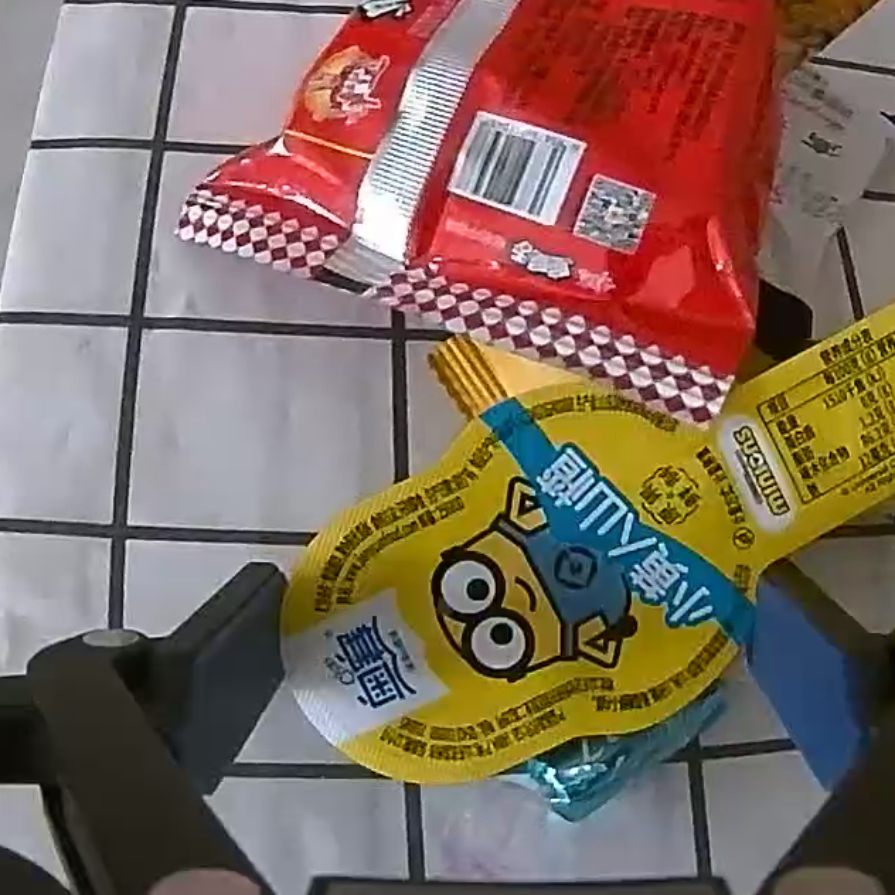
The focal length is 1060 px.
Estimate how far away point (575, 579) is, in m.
0.144
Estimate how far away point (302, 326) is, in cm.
18.5
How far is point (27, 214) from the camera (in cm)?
18.3
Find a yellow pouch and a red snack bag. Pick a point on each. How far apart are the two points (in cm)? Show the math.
Yellow pouch: pixel (548, 585), depth ≈ 14.4 cm
Red snack bag: pixel (526, 143), depth ≈ 16.6 cm
Difference across the image ≈ 6.5 cm
Depth difference = 16.6 − 14.4 = 2.2 cm
Distance = √(difference across the image² + depth difference²) = √(6.5² + 2.2²) = 6.9 cm
